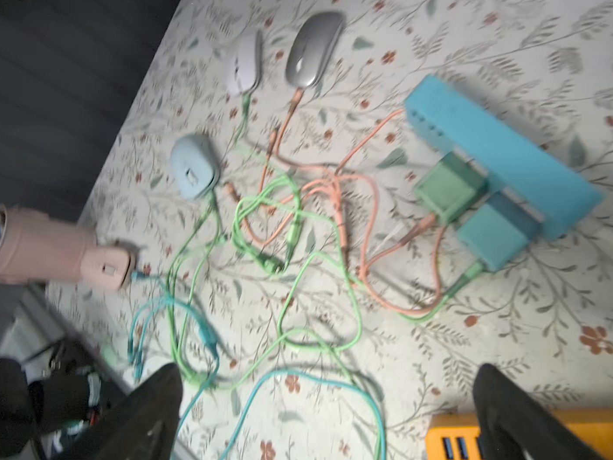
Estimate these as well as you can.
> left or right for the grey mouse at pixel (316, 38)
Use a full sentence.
With the gripper as reference, the grey mouse at pixel (316, 38) sits to the left.
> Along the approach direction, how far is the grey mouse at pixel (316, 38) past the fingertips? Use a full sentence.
Moving straight along its axis, the tool tip reaches the level of the grey mouse at pixel (316, 38) after 368 millimeters.
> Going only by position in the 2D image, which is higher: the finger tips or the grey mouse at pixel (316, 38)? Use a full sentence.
In the 2D image, the grey mouse at pixel (316, 38) appears higher than the finger tips.
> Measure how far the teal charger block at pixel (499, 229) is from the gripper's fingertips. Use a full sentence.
The distance from the fingertips to the teal charger block at pixel (499, 229) is 189 millimeters.
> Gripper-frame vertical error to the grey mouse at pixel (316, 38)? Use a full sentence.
According to the wrist camera, the grey mouse at pixel (316, 38) sits relative to the claw's center line at 108 millimeters up.
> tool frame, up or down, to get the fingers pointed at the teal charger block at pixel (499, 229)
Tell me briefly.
It's down.
